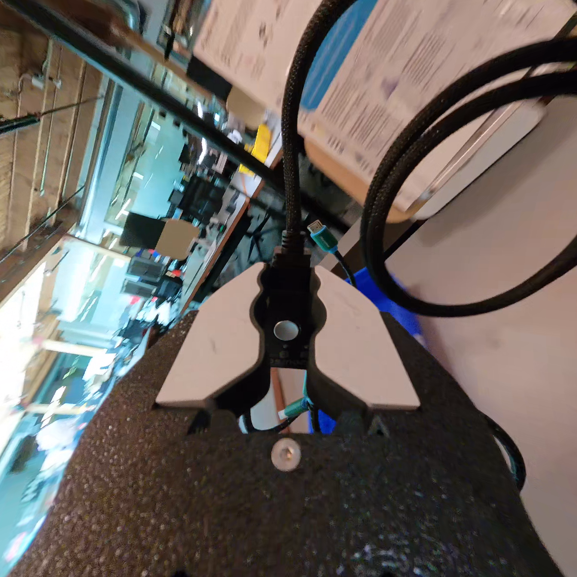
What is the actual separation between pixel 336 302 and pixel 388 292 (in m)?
0.050

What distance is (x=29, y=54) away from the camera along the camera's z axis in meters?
3.528

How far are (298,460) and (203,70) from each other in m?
1.592

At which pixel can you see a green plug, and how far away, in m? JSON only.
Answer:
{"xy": [321, 239], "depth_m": 0.138}

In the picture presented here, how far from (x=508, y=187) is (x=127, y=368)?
4850 millimetres

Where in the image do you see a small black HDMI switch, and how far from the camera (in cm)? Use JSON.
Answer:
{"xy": [287, 321], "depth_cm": 13.4}

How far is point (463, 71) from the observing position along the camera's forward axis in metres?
0.335

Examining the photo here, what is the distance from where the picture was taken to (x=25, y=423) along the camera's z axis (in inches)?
170.98

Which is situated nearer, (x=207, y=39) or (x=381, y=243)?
(x=381, y=243)

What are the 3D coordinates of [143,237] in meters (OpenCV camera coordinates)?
(-1.017, -0.360, 1.702)

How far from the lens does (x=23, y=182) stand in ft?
14.646

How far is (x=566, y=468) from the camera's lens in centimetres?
26.1

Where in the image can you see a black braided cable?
(290, 150)

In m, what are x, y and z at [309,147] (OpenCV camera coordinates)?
(0.036, -0.237, 0.407)

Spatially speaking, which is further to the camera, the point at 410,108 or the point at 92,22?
the point at 92,22

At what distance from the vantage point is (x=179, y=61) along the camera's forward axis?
481.1cm

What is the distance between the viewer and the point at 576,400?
0.271 metres

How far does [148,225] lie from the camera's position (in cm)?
165.1

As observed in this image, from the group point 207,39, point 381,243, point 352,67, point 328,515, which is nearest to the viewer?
point 328,515

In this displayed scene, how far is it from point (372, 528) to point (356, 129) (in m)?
0.461
